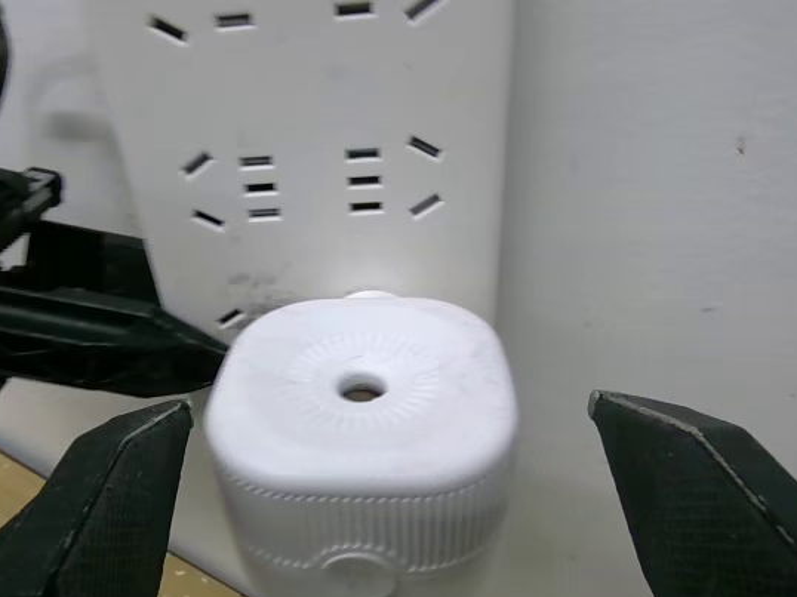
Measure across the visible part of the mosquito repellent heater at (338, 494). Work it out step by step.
Physical span ≈ 4.8 cm
Endpoints: (224, 494), (507, 494)
Apparent span = 507 − 224 = 283 px
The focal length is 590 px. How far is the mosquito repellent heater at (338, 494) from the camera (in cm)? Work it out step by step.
Distance from the camera = focal length × physical span / apparent span = 590 × 4.8 / 283 = 10.0 cm
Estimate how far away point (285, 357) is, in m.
0.117
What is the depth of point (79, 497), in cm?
6.7
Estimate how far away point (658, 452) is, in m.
0.081
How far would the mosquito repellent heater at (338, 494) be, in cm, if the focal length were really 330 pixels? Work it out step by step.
Distance from the camera = focal length × physical span / apparent span = 330 × 4.8 / 283 = 5.6 cm
